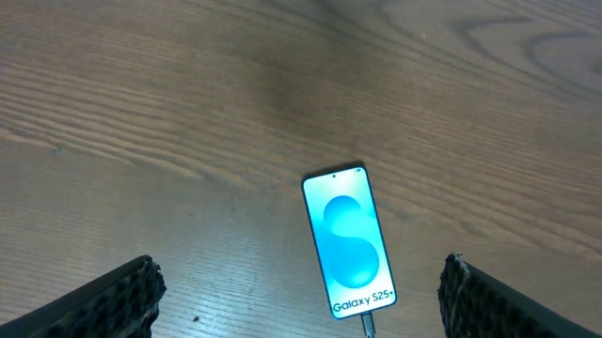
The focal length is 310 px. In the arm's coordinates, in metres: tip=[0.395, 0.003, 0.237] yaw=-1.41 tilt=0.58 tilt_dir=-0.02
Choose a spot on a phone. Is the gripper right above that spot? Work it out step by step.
Phone: at (337, 192)
Where the gripper would land: (276, 224)
Error right in the picture ≈ 0.066 m
Error up in the picture ≈ 0.037 m
Picture right, in the arm's axes = (cos(yaw), sin(yaw)) = (cos(-1.41), sin(-1.41)) = (0.160, -0.987)
Picture up, in the arm's axes = (-sin(yaw), cos(yaw)) = (0.987, 0.160)
Move = error right × picture right + error up × picture up = 0.066 × (0.160, -0.987) + 0.037 × (0.987, 0.160) = (0.047, -0.059) m
Goal = tip + move = (0.395, 0.003) + (0.047, -0.059) = (0.442, -0.056) m
Length of the move = √(0.047² + (-0.059)²) = 0.075 m
Lined up (within 0.02 m)? 0.075 ≥ 0.02, so no
